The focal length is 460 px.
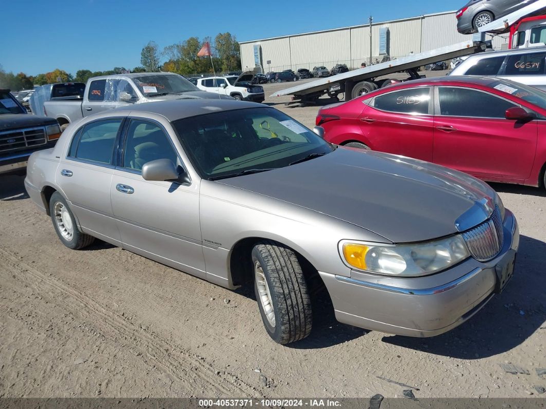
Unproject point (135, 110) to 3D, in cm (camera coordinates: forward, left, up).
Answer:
(422, 127, 87)

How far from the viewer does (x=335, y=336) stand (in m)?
3.21

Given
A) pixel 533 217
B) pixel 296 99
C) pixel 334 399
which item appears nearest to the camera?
pixel 334 399

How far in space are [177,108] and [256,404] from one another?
260 centimetres

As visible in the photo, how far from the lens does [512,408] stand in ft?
8.03

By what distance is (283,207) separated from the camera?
2.91m

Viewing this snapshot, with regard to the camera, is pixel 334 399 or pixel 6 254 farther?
pixel 6 254

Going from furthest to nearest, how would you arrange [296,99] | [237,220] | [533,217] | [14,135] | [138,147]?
[296,99] → [14,135] → [533,217] → [138,147] → [237,220]

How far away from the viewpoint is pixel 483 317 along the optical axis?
3.25 metres

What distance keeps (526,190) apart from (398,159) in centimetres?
294

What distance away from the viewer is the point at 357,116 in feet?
21.5

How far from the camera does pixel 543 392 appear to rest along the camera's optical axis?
2549 mm

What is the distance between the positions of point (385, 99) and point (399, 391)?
467cm

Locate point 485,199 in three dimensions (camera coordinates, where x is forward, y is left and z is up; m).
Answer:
(3.18, -1.48, 0.04)

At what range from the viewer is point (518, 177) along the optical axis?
18.1ft

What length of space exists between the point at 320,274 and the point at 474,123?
3.98m

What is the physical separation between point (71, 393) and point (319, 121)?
521cm

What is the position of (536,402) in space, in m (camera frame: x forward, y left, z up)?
(2.48, -1.43, -1.07)

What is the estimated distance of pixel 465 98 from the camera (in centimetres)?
588

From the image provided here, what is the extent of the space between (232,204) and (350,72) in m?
13.1

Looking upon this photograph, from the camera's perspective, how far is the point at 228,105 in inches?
170

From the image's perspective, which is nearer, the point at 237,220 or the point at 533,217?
the point at 237,220

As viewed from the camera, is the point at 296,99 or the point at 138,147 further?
the point at 296,99
